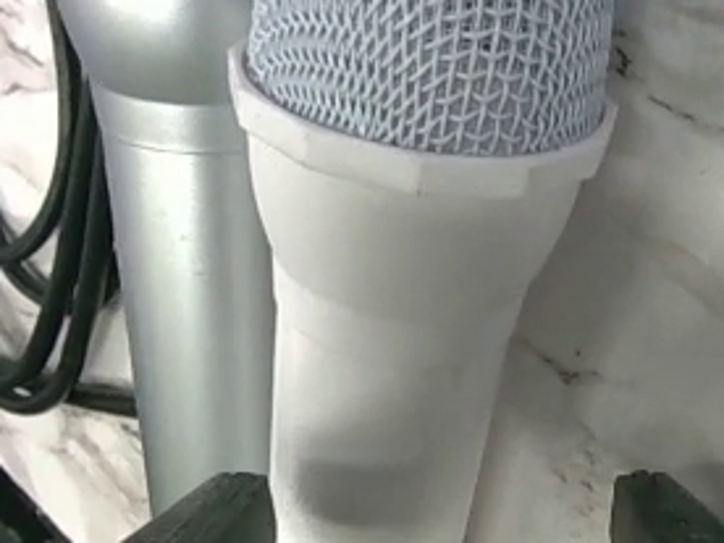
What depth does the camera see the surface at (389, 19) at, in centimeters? 11.4 cm.
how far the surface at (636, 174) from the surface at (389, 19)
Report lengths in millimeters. 49 mm.
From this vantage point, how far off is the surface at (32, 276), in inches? 11.8 in.
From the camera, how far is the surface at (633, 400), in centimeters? 15.4 cm.
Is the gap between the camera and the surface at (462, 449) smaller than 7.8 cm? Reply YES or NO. NO.
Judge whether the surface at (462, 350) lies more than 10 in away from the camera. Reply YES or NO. NO.
